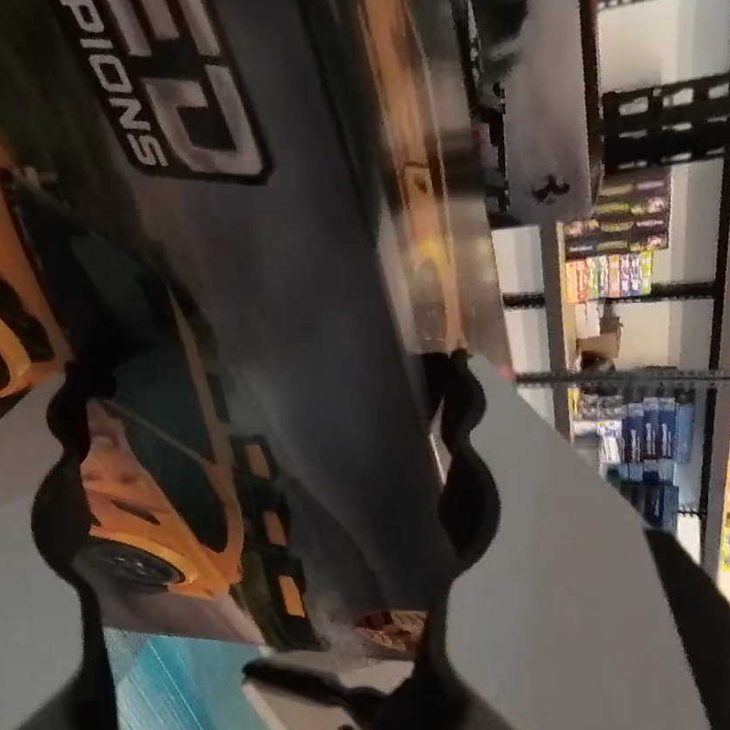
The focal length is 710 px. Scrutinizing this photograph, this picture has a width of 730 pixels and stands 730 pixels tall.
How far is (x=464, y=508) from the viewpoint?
4.01 inches

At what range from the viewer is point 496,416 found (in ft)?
0.373

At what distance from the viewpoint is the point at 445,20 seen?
0.155 metres

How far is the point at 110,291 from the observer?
4.88 inches
